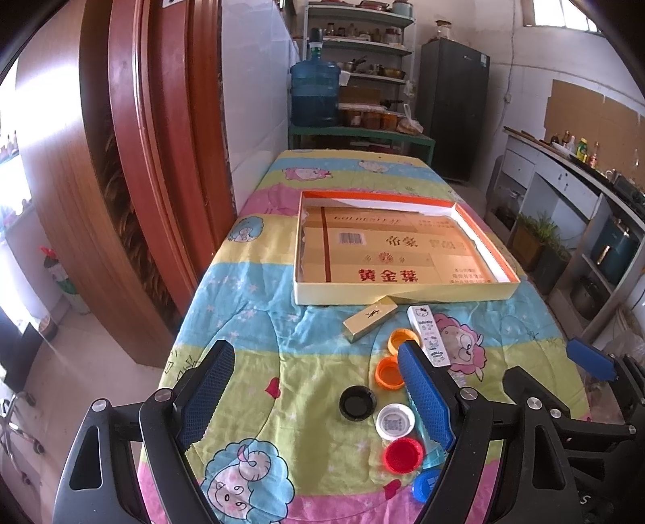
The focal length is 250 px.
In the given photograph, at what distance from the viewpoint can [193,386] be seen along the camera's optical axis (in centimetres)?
7.5

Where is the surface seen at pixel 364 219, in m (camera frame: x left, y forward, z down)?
(-0.077, 0.399, -0.093)

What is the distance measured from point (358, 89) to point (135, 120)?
130.5 centimetres

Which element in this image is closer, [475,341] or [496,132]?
[475,341]

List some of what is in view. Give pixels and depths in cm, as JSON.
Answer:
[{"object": "bench", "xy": [250, 323], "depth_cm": 24.8}]

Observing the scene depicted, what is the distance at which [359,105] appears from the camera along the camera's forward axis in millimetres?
1113

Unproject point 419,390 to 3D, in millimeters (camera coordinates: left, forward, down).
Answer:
(-41, 87, 46)

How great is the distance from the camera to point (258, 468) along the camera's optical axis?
0.14 m

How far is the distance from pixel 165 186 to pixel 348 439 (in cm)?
35.9

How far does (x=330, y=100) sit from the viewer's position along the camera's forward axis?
1.08m

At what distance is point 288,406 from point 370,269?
7.56 inches

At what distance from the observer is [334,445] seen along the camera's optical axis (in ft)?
0.53

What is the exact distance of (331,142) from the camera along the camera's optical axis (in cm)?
184.2

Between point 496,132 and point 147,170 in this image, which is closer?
point 147,170

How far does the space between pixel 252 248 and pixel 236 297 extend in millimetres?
91

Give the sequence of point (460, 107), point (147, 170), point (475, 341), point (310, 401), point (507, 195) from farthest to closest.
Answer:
point (460, 107), point (507, 195), point (147, 170), point (475, 341), point (310, 401)

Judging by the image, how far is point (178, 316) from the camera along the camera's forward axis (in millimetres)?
523

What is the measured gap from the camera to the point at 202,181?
0.29 metres
